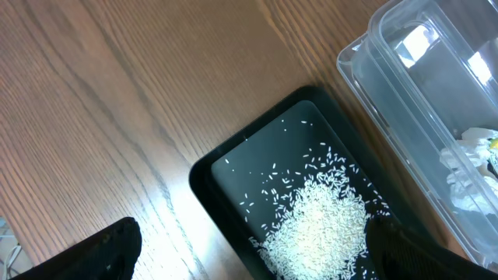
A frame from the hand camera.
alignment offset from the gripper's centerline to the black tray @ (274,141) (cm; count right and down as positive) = [3, 7]
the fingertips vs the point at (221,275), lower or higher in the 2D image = higher
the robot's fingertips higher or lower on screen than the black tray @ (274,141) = lower
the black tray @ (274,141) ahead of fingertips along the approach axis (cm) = 22
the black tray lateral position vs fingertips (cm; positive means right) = 3
